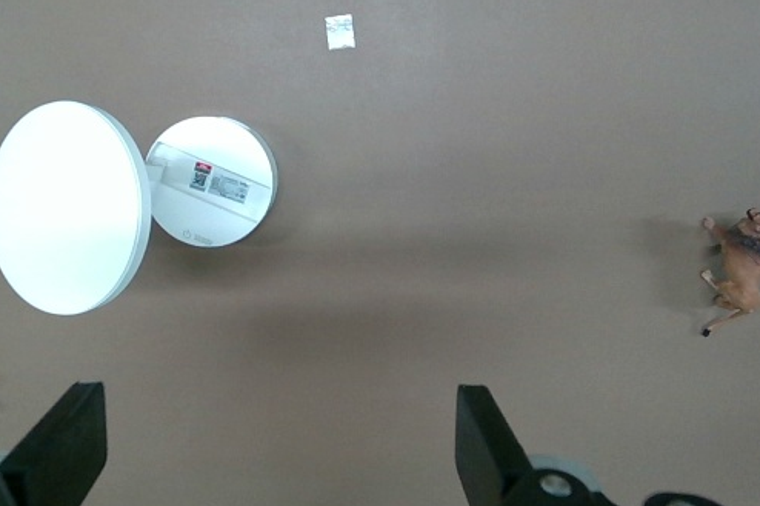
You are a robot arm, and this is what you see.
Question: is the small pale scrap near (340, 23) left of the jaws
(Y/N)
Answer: N

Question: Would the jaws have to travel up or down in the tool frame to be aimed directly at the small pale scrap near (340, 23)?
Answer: Up.

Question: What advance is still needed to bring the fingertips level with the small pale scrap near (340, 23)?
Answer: Approx. 0.39m.

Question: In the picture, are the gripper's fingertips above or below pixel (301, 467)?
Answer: Above.

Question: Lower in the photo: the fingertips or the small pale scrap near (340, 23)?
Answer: The fingertips.

